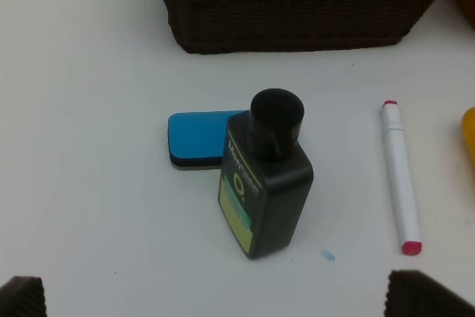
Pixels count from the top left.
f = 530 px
Prompt: The marker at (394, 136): how far in front of the fingers, along the direction the hand points?
(A) 0.163 meters
(B) 0.332 meters
Response: B

Prompt: How far across, left or right, is the marker from the jaws?
(A) right by 0.167 meters
(B) left by 0.167 meters
Response: A

Prompt: What lateral correction lines the TCP up with the dark green pump bottle?
(A) right by 0.040 meters
(B) left by 0.040 meters
Response: A

Prompt: Does the hand's line of travel pass the dark basket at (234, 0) at a distance of 0.018 meters or less?
(A) Yes
(B) No
Response: B

Prompt: Report the distance the dark green pump bottle lies ahead of the fingertips along the gripper's heading.
(A) 0.193 meters
(B) 0.870 meters
(C) 0.527 meters
(D) 0.319 meters
Response: A

